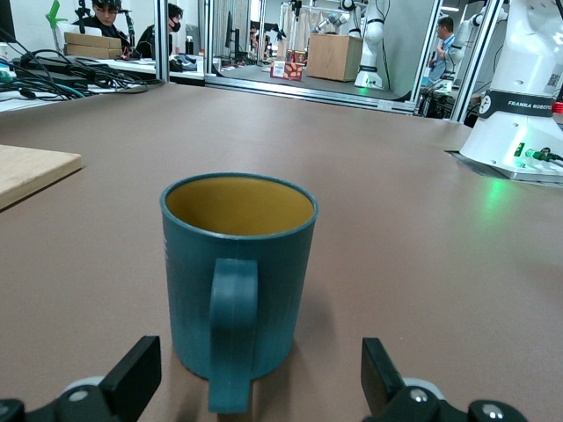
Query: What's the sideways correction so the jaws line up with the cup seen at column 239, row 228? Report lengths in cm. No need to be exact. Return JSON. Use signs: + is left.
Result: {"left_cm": 2}
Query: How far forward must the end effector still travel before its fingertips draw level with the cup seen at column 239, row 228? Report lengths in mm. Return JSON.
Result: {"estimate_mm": 60}
